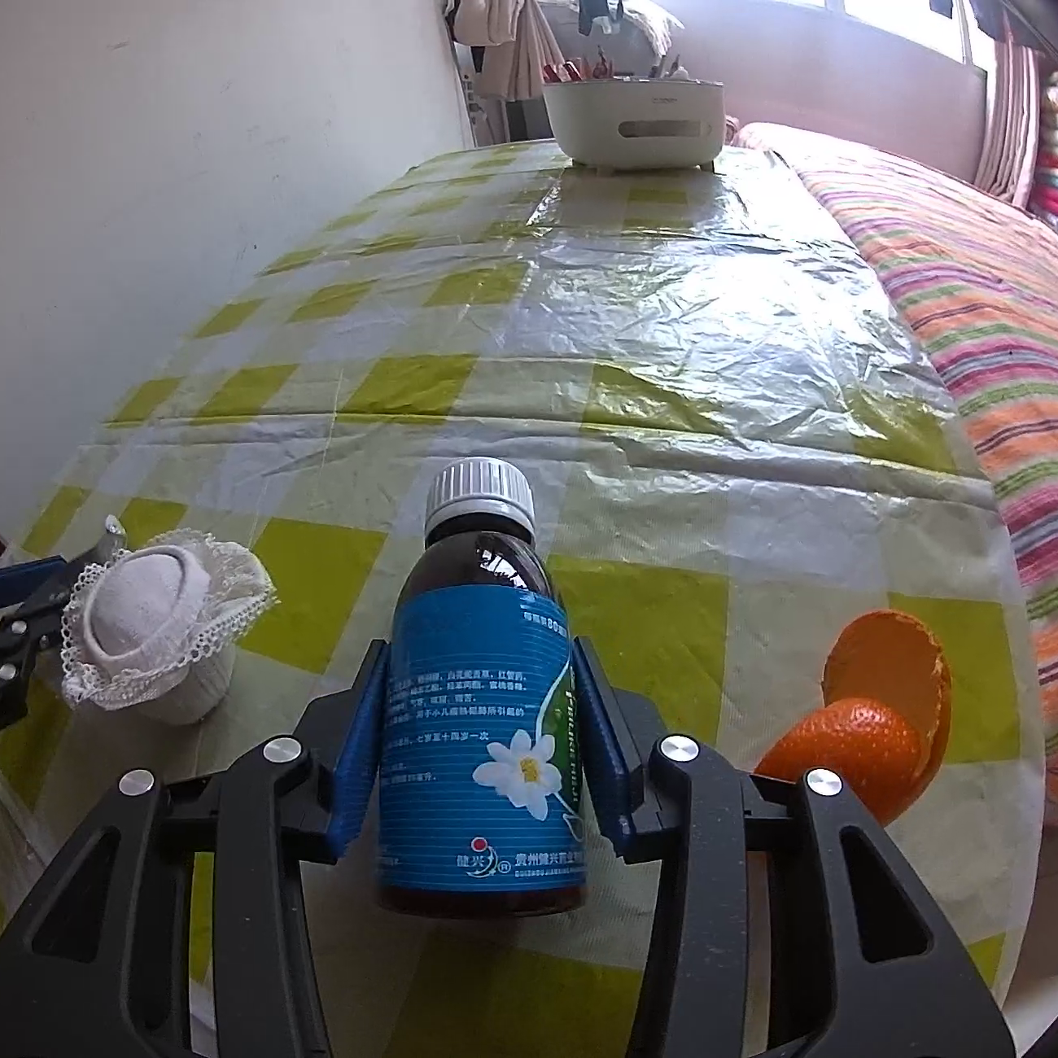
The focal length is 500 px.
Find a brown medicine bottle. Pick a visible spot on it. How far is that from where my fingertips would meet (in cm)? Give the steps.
Where the fingertips would meet: at (481, 671), depth ≈ 12.9 cm
Brown medicine bottle: at (483, 733), depth ≈ 8.5 cm
Forward = object depth − fingertip depth = 8.5 − 12.9 = -4.4 cm
Right of the fingertips ≈ 0.0 cm
Down from the fingertips ≈ -0.1 cm
Distance = √(forward² + right² + down²) = √((-4.4)² + 0.0² + (-0.1)²) = 4.4 cm
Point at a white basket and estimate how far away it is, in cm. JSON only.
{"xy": [638, 123], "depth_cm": 37.4}
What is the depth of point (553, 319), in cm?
24.3
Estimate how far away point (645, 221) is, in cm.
32.4
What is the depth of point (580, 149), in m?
0.43
